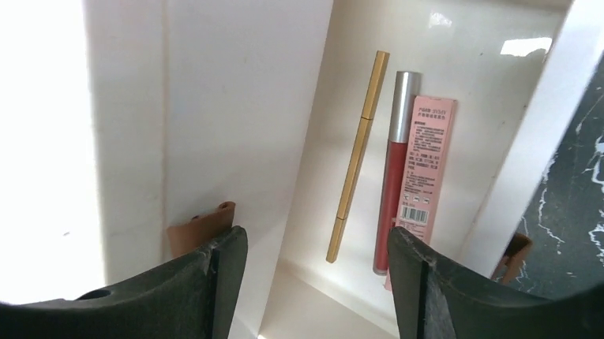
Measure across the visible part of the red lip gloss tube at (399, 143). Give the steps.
Physical size ~ 13.1 cm
Endpoints: (382, 274), (409, 72)
Size in pixels = sqrt((409 - 382)**2 + (274 - 72)**2) = 204 px
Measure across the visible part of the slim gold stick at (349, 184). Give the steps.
Physical size ~ 15.2 cm
Endpoints: (330, 262), (383, 52)
Size in pixels = sqrt((383 - 330)**2 + (262 - 52)**2) = 217 px
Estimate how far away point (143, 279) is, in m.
0.085
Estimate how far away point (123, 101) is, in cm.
8.7
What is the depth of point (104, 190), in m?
0.092
